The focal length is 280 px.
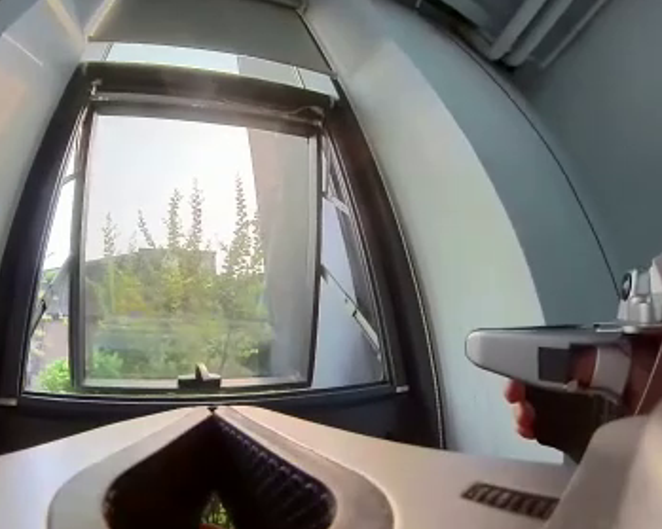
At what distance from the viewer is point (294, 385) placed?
0.812 m

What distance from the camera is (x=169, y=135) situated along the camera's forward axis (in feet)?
2.154

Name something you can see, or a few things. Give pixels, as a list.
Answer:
- window (202,255)

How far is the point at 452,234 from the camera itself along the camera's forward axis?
22.23 inches

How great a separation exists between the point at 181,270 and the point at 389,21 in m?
0.941

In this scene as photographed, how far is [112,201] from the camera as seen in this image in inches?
22.58

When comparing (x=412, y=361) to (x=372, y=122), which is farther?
(x=372, y=122)

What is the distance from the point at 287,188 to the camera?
849 millimetres

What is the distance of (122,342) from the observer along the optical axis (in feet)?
1.927

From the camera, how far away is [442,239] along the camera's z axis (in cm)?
58.3

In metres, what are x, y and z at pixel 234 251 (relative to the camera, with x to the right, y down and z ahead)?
(-0.260, -0.037, 0.757)

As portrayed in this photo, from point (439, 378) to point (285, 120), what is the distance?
2.478ft

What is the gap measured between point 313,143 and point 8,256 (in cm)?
84.4

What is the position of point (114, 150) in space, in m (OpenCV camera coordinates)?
(-0.540, -0.314, 0.574)

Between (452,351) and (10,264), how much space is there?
76.5 cm

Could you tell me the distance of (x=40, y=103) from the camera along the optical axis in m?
0.296

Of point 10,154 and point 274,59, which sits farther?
point 274,59

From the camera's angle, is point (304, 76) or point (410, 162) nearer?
point (410, 162)
